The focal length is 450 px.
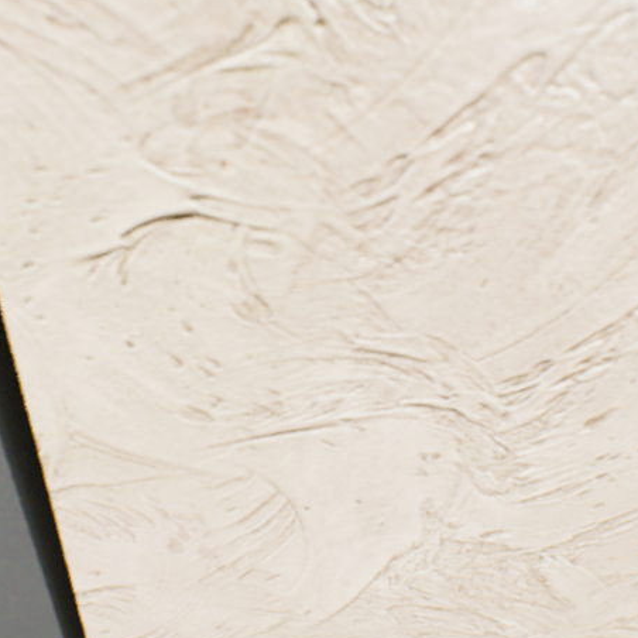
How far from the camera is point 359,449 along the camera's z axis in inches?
17.1

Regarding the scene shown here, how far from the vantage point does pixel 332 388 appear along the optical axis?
387mm

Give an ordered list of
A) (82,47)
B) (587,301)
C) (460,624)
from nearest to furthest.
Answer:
1. (82,47)
2. (587,301)
3. (460,624)

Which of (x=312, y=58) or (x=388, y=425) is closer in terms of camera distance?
(x=312, y=58)

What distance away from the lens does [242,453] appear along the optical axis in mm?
432

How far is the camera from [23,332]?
1.14 feet

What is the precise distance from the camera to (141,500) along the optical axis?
0.47 meters

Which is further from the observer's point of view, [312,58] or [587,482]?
[587,482]

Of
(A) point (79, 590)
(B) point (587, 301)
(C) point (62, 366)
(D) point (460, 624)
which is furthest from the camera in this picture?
(D) point (460, 624)

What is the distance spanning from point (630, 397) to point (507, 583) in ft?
1.11

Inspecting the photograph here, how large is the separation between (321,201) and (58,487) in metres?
0.37

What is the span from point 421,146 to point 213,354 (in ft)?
0.72

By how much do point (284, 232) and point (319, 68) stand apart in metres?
0.10

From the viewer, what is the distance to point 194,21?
0.76ft

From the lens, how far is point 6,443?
37 centimetres

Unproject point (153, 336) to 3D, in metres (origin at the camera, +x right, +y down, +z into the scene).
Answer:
(-0.12, 0.01, 0.35)

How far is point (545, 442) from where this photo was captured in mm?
436

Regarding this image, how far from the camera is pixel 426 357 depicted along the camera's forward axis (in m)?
0.37

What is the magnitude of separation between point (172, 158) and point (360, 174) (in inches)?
4.5

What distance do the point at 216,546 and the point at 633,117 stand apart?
1.79ft

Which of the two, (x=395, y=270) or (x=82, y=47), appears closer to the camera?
(x=82, y=47)

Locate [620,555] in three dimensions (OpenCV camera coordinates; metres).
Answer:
(0.39, 0.30, 0.57)

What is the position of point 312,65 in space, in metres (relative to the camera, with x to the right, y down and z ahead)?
(0.00, -0.14, 0.24)
